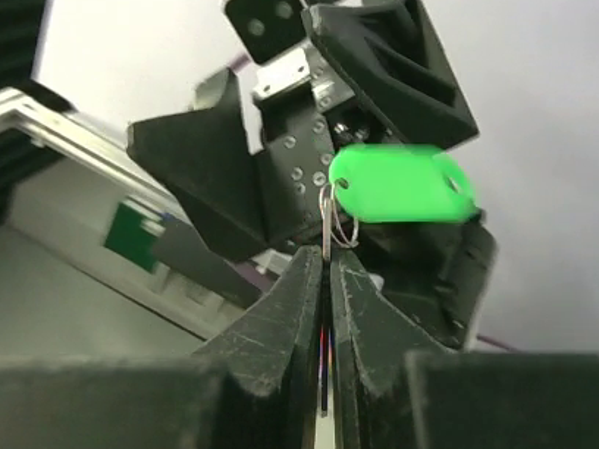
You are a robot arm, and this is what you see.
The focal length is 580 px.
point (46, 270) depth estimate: 130.4 in
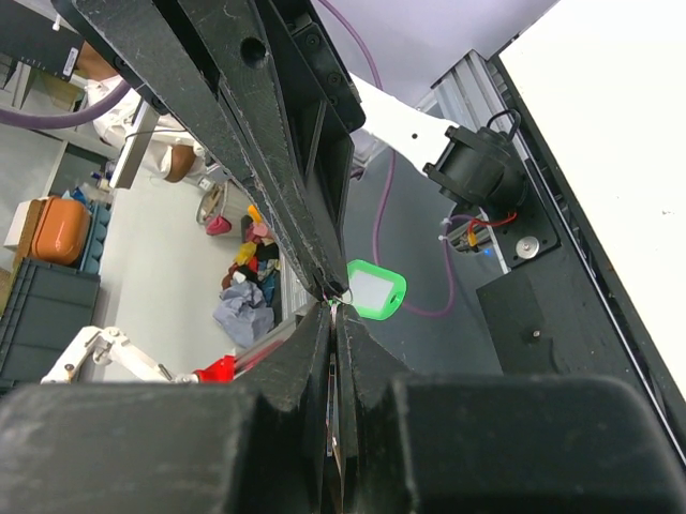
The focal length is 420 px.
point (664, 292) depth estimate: 15.9 in
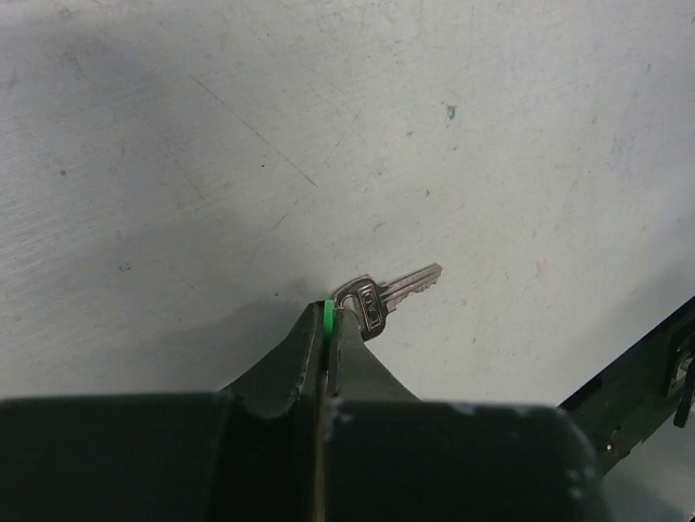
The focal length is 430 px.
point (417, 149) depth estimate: 6.2 in
